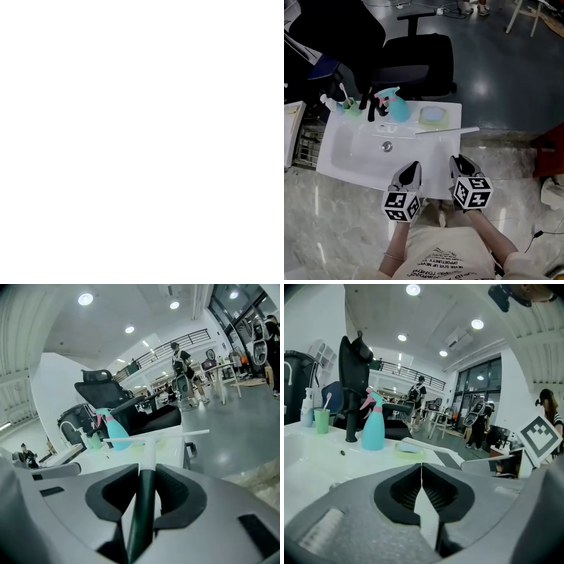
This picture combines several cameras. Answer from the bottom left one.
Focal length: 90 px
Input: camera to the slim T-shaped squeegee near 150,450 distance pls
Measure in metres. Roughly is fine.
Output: 0.12 m
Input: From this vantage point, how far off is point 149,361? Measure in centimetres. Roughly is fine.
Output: 479 cm
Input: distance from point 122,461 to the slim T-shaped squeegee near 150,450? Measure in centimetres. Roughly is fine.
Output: 20 cm
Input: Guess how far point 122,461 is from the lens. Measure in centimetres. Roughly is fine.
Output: 28 cm
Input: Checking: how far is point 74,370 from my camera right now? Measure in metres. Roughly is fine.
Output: 2.41 m
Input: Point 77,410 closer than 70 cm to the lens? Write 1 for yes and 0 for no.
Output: 0
